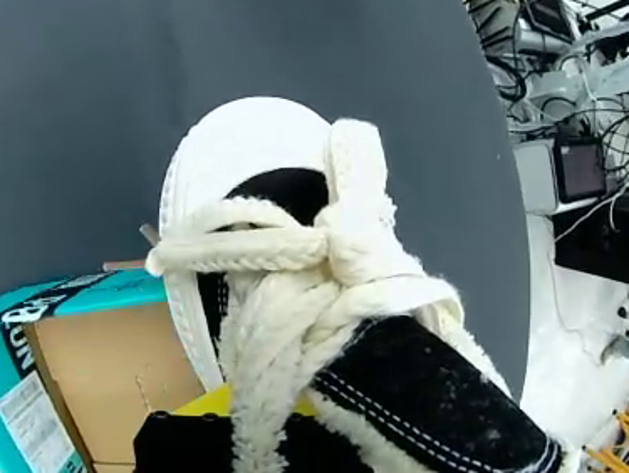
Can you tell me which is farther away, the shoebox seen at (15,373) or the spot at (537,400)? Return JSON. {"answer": "spot at (537,400)"}
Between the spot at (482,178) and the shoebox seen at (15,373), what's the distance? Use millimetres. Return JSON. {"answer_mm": 522}
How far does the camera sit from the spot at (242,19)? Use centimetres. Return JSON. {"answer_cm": 30.2}
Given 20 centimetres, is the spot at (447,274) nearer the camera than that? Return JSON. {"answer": false}
